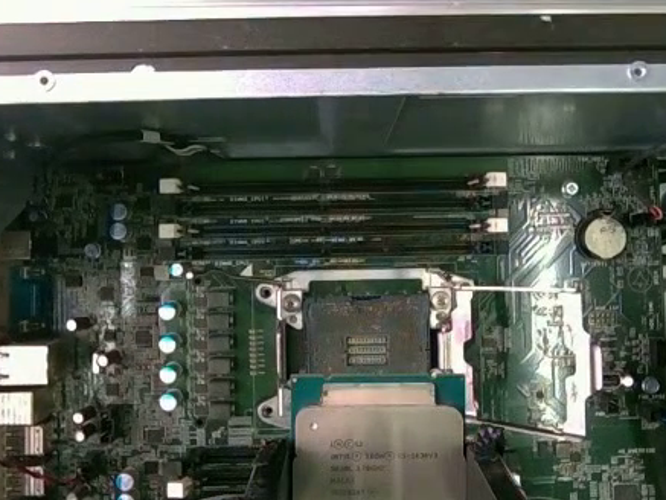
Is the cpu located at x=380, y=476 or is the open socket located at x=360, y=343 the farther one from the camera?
The open socket
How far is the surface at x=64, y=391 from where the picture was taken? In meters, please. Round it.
Approximately 0.29 m
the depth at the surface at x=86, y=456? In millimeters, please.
Approximately 284 mm
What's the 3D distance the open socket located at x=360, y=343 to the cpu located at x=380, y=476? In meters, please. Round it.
Approximately 0.13 m
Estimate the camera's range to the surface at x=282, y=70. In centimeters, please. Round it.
Approximately 14 cm
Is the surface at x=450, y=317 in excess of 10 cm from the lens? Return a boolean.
True
